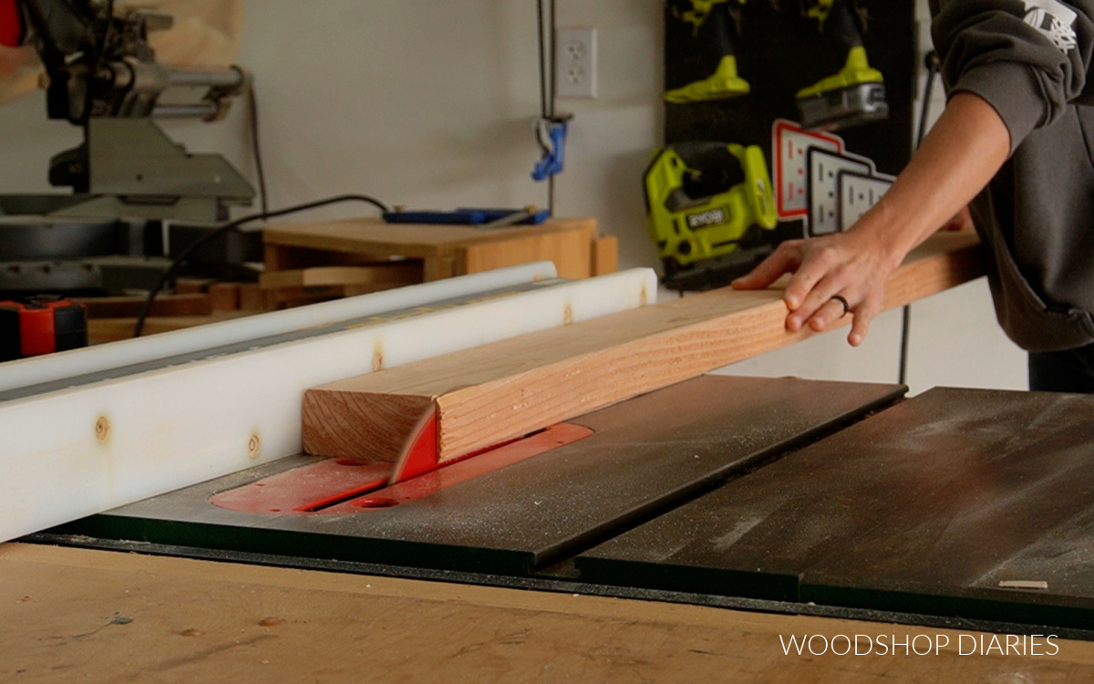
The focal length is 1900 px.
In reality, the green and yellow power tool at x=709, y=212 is 23 cm wide.
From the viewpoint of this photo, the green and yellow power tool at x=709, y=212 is 298 cm away.
